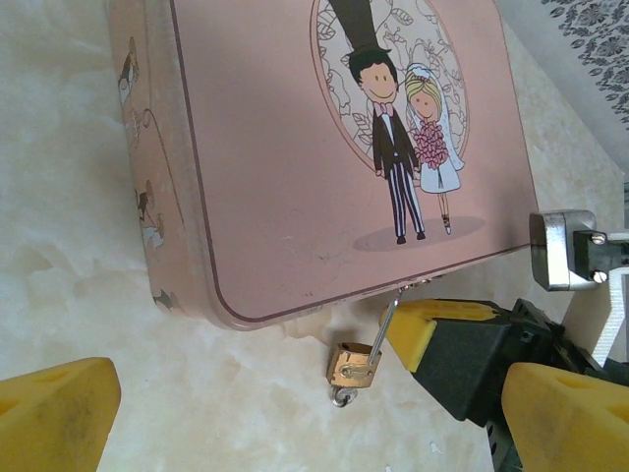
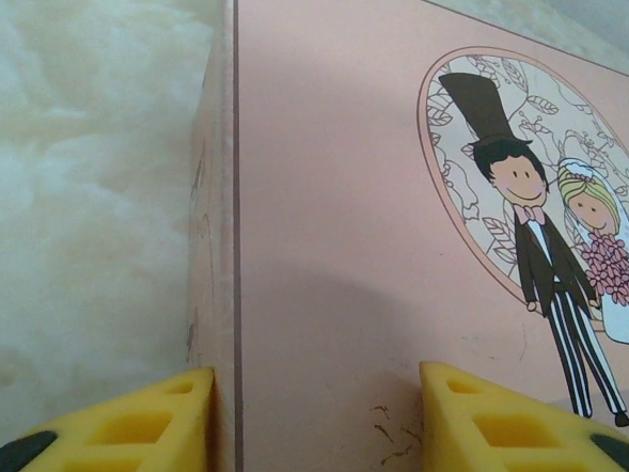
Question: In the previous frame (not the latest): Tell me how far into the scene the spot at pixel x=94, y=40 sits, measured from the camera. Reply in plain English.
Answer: That's 19cm.

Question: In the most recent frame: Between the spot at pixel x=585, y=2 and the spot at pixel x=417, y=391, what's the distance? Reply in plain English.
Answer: The distance is about 52cm.

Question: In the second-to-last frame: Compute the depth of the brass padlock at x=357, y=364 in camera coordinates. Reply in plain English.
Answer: I'd estimate 24cm.

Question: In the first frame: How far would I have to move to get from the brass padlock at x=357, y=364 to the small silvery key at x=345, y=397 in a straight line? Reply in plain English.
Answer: It's about 3cm.

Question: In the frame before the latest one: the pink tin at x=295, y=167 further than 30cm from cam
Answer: No

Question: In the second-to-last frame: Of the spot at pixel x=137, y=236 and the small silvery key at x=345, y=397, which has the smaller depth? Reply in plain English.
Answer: It's the spot at pixel x=137, y=236.

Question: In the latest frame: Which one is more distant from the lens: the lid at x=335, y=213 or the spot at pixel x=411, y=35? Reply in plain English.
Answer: My answer is the spot at pixel x=411, y=35.

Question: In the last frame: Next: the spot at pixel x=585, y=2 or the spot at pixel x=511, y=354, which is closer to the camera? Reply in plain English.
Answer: It looks like the spot at pixel x=511, y=354 is nearer.

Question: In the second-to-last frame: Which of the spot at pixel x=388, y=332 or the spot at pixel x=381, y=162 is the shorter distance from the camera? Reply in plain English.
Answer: Pretty sure it's the spot at pixel x=381, y=162.

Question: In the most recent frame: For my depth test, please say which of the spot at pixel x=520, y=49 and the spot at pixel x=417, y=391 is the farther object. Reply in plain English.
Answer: The spot at pixel x=520, y=49 is farther.

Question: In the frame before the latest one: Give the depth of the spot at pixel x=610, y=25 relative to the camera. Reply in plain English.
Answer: The spot at pixel x=610, y=25 sits about 47cm away.

